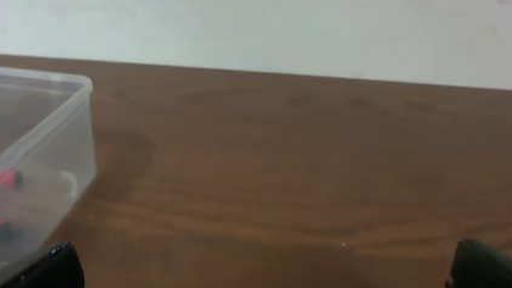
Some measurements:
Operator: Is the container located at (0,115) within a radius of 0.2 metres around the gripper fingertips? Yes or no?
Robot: no
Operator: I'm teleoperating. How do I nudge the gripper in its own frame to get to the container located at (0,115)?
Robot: left: 0.245 metres, down: 0.072 metres, forward: 0.268 metres
